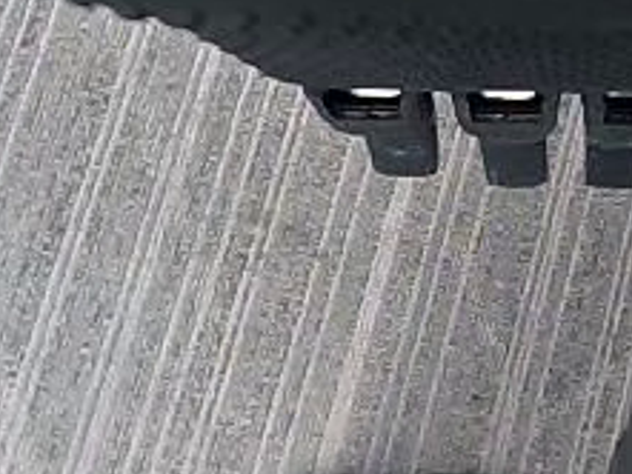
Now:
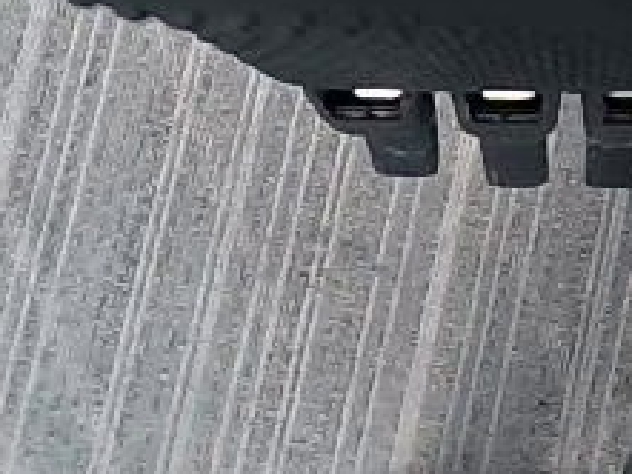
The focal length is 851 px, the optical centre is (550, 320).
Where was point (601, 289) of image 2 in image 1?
[539, 291]
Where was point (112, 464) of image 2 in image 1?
[23, 438]
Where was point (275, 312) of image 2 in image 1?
[210, 292]
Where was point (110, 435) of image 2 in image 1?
[22, 408]
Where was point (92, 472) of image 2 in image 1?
[0, 446]
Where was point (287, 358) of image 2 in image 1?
[219, 339]
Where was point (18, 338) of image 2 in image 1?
out of view
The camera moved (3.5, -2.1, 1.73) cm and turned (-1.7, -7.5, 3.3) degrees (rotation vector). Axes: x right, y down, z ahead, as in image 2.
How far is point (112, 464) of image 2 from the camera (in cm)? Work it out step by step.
In image 1: (23, 438)
Lens distortion: small
Corrected for the turn = (23, 438) rotated by (1.7, 7.5, -3.3) degrees = (174, 430)
Disparity in x = 174 − 112 = 62 px
Pixels from centre = 174 − 550 = -376 px
Depth = (focal length × move right − pixels from centre × move ahead) ÷ disparity = (851 × 3.5 − (-376) × 1.73) ÷ 62 = (2978.5 − (-650.48)) ÷ 62 = 3628.98 ÷ 62 = 58.5 cm
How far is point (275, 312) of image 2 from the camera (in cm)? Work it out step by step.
In image 1: (210, 292)
Lens distortion: small
Corrected for the turn = (210, 292) rotated by (1.7, 7.5, -3.3) degrees = (331, 284)
Disparity in x = 331 − 275 = 56 px
Pixels from centre = 331 − 550 = -219 px
Depth = (focal length × move right − pixels from centre × move ahead) ÷ disparity = (851 × 3.5 − (-219) × 1.73) ÷ 56 = (2978.5 − (-378.87)) ÷ 56 = 3357.37 ÷ 56 = 60.0 cm
